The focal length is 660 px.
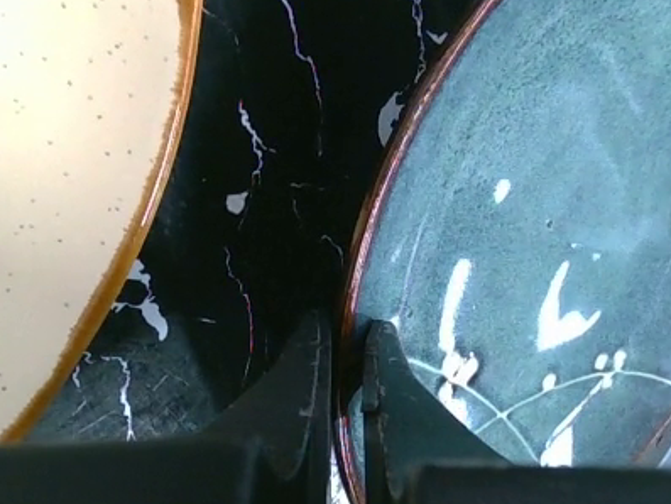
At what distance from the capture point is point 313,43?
16.2 cm

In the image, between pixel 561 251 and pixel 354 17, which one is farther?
pixel 561 251

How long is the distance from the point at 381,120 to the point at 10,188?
0.351 ft

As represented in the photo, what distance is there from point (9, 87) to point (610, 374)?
22.2 cm

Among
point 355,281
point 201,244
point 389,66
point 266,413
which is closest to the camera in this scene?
point 266,413

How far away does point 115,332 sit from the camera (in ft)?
0.475

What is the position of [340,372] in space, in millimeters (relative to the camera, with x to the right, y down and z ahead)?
(1, 24, 131)

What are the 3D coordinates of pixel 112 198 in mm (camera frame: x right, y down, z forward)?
(-36, -9, 108)

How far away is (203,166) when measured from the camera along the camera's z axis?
14.9 cm

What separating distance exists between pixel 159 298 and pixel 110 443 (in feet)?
0.392

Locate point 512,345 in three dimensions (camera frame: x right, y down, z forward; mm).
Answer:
(56, 30, 207)

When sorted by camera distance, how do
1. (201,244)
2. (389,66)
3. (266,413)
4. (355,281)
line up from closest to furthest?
(266,413) → (355,281) → (201,244) → (389,66)

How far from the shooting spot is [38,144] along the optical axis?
0.105 metres

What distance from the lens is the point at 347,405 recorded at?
13.5cm

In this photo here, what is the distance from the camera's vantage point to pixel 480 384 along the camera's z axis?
20.1 centimetres

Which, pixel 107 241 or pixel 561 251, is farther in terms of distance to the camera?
pixel 561 251

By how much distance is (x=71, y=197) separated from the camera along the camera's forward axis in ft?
0.351

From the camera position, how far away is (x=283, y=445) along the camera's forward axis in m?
0.079

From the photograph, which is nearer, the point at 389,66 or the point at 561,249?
the point at 389,66

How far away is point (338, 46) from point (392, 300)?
0.066 metres

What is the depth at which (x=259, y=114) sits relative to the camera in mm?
157
